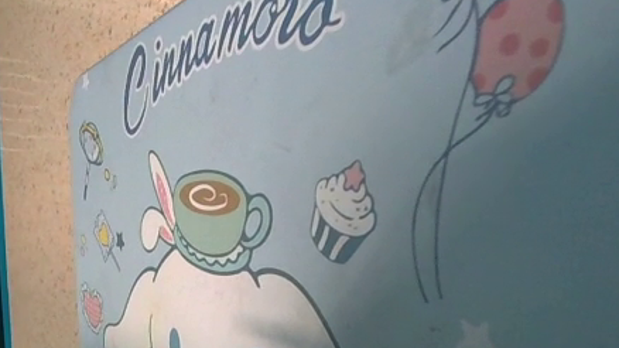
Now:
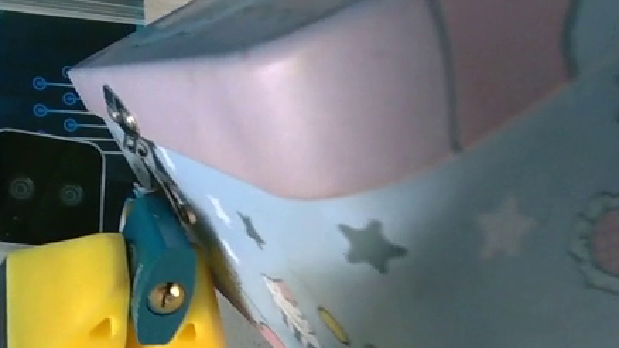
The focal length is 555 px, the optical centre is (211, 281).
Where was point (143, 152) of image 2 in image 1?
moved
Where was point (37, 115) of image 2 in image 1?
out of view
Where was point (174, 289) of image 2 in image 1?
out of view
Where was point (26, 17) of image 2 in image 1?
out of view
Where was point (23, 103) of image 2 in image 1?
out of view
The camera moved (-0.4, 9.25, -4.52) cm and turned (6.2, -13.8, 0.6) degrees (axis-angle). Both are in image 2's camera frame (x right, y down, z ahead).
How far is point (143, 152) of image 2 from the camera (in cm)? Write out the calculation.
Same point in image 1: it moved, so can't triangulate
Estimated depth ≈ 12.1 cm
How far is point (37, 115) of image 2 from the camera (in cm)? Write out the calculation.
Same point in image 1: out of view, so can't triangulate
Estimated depth ≈ 73.7 cm
